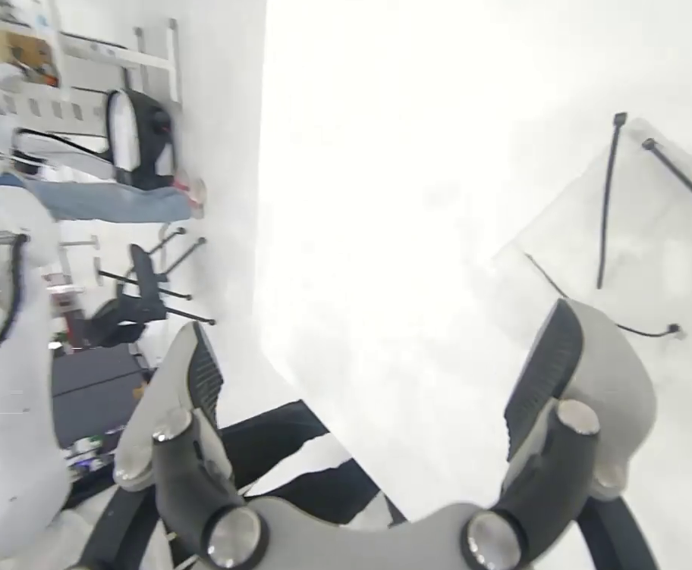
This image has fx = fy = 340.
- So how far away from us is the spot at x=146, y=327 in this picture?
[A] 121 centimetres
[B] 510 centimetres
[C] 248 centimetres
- C
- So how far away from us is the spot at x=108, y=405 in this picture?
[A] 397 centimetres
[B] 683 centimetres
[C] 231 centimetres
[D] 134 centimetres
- A
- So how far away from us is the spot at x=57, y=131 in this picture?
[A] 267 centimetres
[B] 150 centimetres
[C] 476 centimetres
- A
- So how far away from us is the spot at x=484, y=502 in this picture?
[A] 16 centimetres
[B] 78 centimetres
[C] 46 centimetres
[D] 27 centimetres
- D
